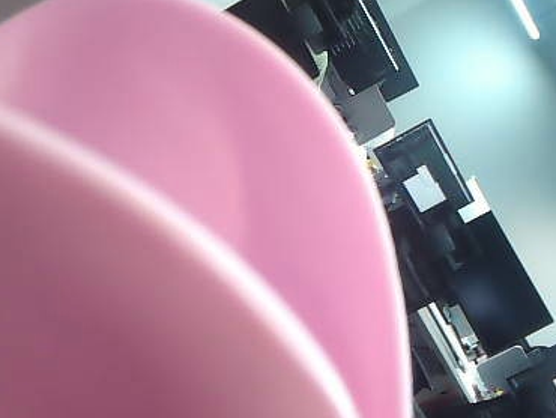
1. Checking: how far is point (507, 164) from my camera right now? Tell me briefly.
The camera's distance to point (507, 164) comes out to 4.96 meters.
2. Check: point (520, 197) nearer than 3 meters to camera? (Y/N)
N
3. What's the depth of point (266, 2) in this frame? Tell me briefly.
The range from the camera to point (266, 2) is 2.61 meters.
4. What distance separates point (266, 2) from point (484, 140)? Answer in a sentence.
The real-world distance between point (266, 2) and point (484, 140) is approximately 2.93 meters.
5. Estimate the camera's range to point (493, 372). Tell me briefly.
In camera coordinates, point (493, 372) has a depth of 3.66 meters.
6. So how far away from us is point (501, 262) in this picture? Tell me briefly.
The camera sees point (501, 262) at a depth of 3.45 meters.
7. Point (487, 284) vs point (484, 140): is the first one nearer the camera? (Y/N)
Y
8. Find the real distance, not the image one, between point (520, 197) and point (493, 372). Tell me briefly.
The distance separating point (520, 197) and point (493, 372) is roughly 1.67 meters.
